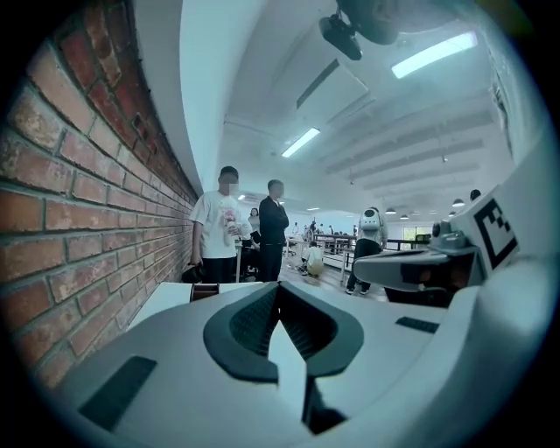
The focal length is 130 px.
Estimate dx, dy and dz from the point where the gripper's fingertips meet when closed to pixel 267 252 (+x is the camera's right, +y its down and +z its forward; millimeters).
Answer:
(-130, 332, 1402)

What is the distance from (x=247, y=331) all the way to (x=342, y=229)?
504.1cm

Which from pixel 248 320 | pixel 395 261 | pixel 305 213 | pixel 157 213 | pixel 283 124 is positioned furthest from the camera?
pixel 305 213

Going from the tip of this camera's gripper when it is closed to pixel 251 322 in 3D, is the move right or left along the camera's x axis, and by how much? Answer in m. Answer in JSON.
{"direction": "left", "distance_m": 0.024}

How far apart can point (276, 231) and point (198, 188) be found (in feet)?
3.12

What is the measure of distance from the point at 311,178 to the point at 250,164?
199.2 centimetres

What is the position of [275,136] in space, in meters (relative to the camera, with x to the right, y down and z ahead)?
(-0.047, -1.581, 2.258)

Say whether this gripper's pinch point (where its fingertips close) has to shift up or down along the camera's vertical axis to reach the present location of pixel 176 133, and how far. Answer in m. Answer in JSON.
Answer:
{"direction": "up", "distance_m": 0.389}

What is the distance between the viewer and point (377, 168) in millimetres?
3458

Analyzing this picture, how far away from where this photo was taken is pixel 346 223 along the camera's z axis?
4554mm

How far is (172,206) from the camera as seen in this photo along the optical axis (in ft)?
2.36

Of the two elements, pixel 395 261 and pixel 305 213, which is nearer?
pixel 395 261

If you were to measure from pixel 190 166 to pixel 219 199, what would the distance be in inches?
20.37

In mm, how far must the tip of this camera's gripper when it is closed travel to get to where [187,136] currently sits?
598

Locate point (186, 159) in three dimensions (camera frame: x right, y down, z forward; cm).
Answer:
(-48.8, -32.4, 58.7)

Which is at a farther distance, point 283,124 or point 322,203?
point 322,203

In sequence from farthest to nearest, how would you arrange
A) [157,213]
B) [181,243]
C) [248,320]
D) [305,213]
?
1. [305,213]
2. [181,243]
3. [157,213]
4. [248,320]

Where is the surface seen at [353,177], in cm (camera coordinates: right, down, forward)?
(270.9, -153.4, 422.0)

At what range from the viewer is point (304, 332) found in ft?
0.23

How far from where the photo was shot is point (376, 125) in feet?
6.51

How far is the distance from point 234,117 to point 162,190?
1.99 m

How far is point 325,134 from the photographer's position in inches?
100.73

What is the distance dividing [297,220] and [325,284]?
2.61 m

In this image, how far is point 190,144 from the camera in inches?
18.10

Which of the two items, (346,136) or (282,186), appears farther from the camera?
(346,136)

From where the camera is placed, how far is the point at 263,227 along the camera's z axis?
1530mm

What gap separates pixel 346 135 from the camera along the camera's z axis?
248.0cm
